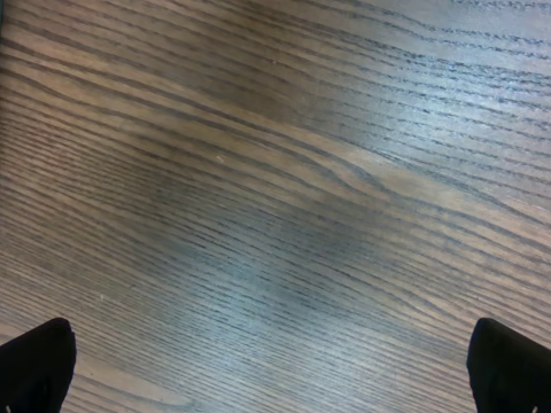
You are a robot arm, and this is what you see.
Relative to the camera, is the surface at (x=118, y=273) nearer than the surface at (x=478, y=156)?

No.

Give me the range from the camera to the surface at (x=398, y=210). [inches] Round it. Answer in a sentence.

I'd say 6 inches.

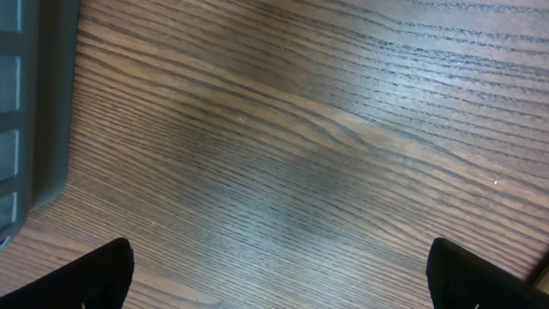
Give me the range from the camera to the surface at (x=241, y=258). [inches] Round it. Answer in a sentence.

I'd say 8 inches.

